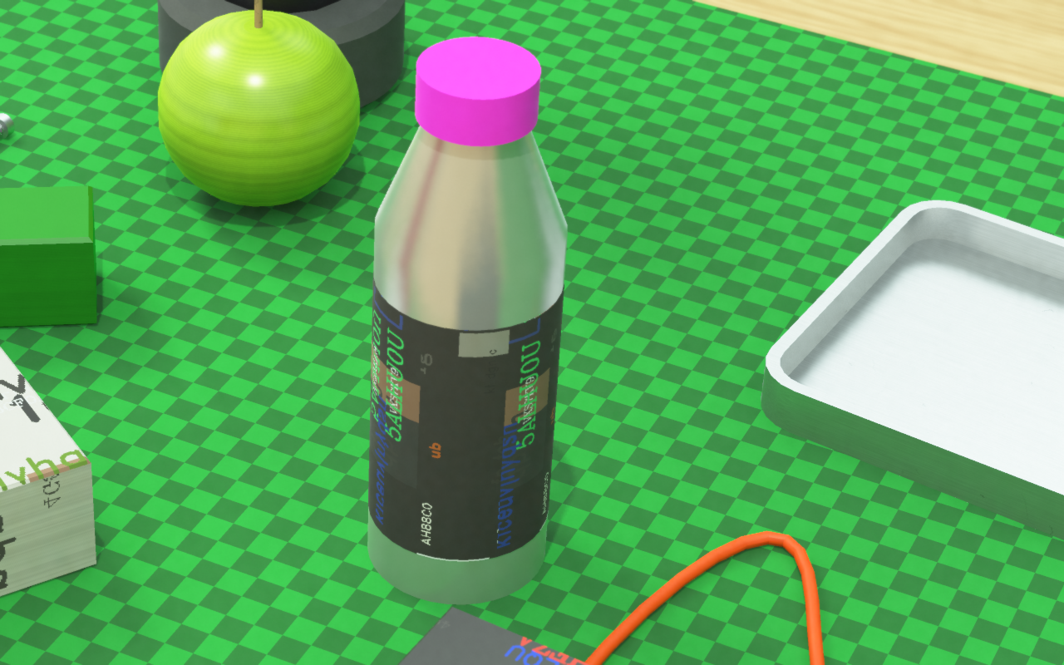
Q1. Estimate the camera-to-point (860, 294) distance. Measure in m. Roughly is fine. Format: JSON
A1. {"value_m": 0.86}

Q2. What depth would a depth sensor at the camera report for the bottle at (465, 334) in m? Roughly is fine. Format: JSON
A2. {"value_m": 0.68}

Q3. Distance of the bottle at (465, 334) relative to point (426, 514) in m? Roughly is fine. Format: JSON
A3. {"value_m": 0.06}

